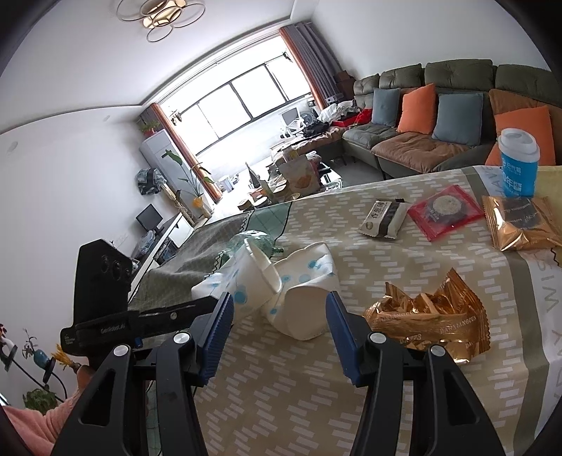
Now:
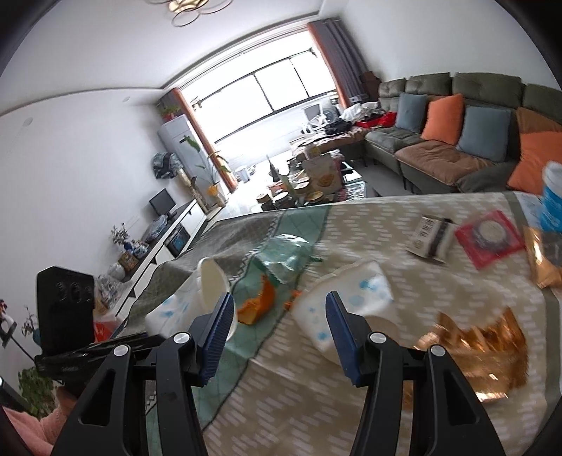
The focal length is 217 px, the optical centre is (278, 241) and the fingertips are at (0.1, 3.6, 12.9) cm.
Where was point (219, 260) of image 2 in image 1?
[196, 261]
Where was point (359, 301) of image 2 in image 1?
[306, 279]
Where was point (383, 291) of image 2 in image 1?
[326, 267]
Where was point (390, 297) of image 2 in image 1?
[331, 271]
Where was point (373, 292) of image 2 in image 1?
[318, 269]
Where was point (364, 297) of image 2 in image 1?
[310, 275]
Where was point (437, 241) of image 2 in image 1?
[389, 220]
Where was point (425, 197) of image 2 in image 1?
[380, 183]
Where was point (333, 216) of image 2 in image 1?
[294, 211]
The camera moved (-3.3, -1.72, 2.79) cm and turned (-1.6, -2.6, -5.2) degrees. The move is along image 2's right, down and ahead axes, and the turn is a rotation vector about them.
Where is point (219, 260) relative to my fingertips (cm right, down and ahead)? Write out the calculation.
In image 1: (196, 261)
Lens distortion: too large to triangulate
Depth by eye ≈ 32.8 cm
Right of the camera ≈ -9.2 cm
Down from the camera ≈ 3.0 cm
Offset = (right, down, depth) - fingertips = (-9.2, 3.0, 32.8) - (0.1, 3.6, 12.9) = (-9.3, -0.6, 19.9) cm
Is that point where the fingertips would close? no
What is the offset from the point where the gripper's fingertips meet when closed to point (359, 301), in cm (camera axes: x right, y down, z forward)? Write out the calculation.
In image 1: (306, 279)
Lens distortion: too large to triangulate
Depth by eye ≈ 15.1 cm
Right of the camera ≈ 6.2 cm
Down from the camera ≈ 4.5 cm
Offset = (right, down, depth) - fingertips = (6.2, 4.5, 15.1) - (0.1, 3.6, 12.9) = (6.1, 0.9, 2.2) cm
Is that point where the fingertips would close? no
